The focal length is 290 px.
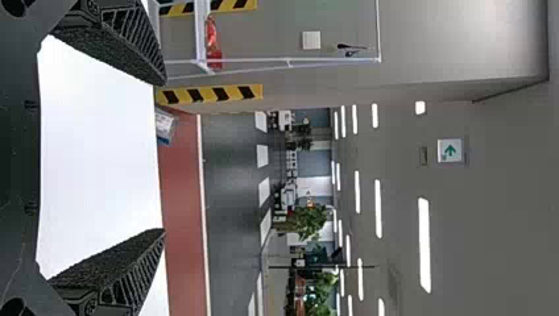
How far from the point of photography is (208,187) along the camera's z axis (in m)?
3.288

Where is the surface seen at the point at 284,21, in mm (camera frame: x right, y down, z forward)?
(31, -952, 2001)

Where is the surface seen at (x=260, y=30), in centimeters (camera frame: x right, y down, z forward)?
(-13.6, -89.2, 201.4)

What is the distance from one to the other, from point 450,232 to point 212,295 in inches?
110.07

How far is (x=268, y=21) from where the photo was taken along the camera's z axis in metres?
2.010

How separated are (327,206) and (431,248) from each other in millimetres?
5324

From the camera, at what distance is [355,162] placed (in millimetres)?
8042

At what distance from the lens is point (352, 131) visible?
319.44 inches

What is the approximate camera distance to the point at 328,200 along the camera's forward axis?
9071 millimetres

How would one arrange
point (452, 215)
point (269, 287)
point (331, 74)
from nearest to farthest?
1. point (331, 74)
2. point (452, 215)
3. point (269, 287)

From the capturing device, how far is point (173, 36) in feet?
6.750

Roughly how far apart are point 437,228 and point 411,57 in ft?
8.187

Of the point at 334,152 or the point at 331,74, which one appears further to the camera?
the point at 334,152

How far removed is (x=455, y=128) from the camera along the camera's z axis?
9.879 ft

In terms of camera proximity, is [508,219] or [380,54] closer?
[380,54]

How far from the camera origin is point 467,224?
2869 millimetres

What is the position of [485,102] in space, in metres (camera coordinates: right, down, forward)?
(1.816, -0.483, 2.491)

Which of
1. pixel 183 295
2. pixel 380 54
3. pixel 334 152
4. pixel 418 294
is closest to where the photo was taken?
pixel 380 54

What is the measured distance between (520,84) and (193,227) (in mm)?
2963

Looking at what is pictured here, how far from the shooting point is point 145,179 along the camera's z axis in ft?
1.590

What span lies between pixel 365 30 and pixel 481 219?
205.0cm

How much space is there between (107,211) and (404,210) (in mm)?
4925

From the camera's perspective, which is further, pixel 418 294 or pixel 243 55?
pixel 418 294
